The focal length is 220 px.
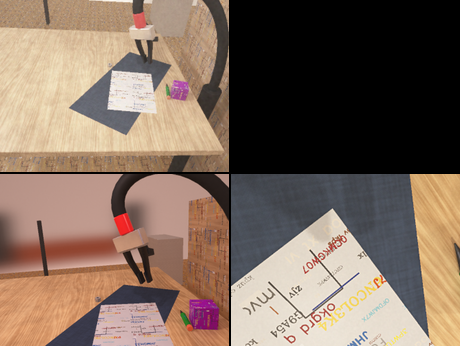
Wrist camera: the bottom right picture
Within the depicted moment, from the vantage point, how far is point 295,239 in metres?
0.181

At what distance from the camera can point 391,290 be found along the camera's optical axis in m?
0.199

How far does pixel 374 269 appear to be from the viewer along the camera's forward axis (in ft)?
0.635

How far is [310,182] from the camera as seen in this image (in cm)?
17.7

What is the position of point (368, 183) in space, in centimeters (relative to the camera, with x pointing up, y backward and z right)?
(5.9, -18.2, 1.9)

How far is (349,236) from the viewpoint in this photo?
0.186m

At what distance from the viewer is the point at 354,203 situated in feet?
0.601

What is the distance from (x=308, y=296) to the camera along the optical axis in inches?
7.43

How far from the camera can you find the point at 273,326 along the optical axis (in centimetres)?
18.8

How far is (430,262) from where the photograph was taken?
20.1cm

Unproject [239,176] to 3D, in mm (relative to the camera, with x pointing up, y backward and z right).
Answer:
(55, -170, -69)
